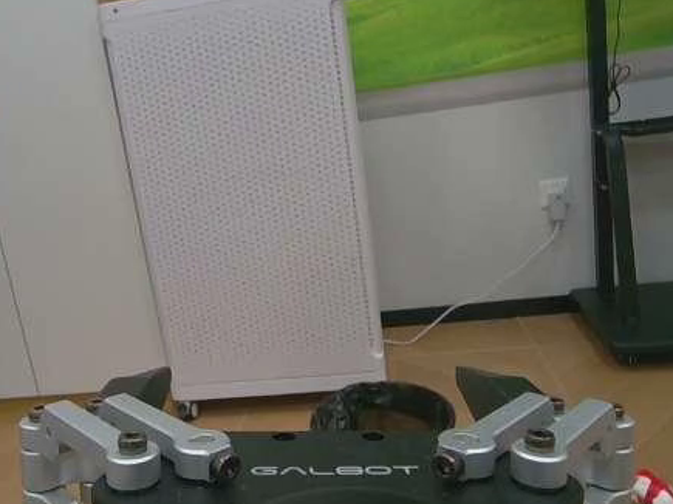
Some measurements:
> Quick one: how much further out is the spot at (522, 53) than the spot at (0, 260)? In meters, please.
0.27 meters
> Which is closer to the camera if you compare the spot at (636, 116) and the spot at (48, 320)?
the spot at (48, 320)
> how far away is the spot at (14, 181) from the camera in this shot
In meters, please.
1.47 meters
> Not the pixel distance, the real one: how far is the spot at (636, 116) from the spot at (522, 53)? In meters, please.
0.38 meters
